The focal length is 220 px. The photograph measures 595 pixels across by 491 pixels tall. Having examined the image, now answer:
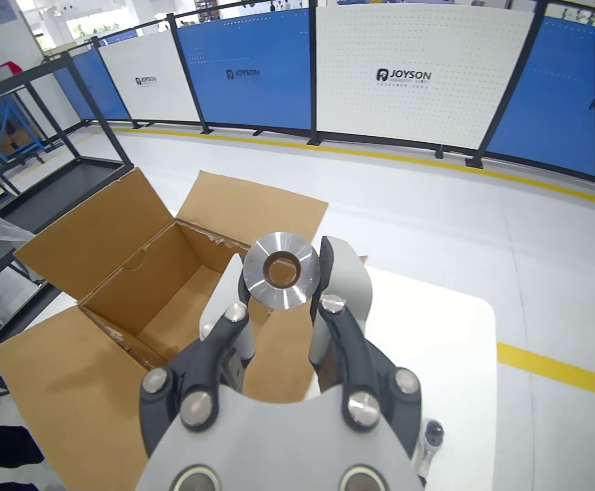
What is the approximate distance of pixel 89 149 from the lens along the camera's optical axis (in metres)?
2.669

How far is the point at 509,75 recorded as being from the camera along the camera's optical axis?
1.319 metres

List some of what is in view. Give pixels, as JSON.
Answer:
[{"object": "metal ring", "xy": [259, 288]}]

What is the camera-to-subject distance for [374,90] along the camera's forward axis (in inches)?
69.70

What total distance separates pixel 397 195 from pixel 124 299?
1720 millimetres

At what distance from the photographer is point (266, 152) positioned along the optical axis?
88.25 inches

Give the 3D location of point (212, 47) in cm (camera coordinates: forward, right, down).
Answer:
(204.3, -70.1, -201.2)

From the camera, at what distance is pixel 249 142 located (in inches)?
95.39

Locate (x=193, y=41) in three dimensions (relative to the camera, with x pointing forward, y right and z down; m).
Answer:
(2.070, -0.908, -2.118)

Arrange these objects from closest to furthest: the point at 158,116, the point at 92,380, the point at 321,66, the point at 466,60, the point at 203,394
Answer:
the point at 203,394 < the point at 92,380 < the point at 466,60 < the point at 321,66 < the point at 158,116

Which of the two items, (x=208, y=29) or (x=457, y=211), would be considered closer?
(x=457, y=211)

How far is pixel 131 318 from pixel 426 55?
2.288m

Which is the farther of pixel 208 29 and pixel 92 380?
pixel 208 29

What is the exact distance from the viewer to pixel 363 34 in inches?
59.98

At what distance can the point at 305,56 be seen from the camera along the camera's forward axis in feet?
5.878

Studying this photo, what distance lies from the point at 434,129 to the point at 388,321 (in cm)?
208.4

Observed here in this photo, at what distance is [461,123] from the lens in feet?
5.472

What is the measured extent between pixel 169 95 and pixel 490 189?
347.1 cm
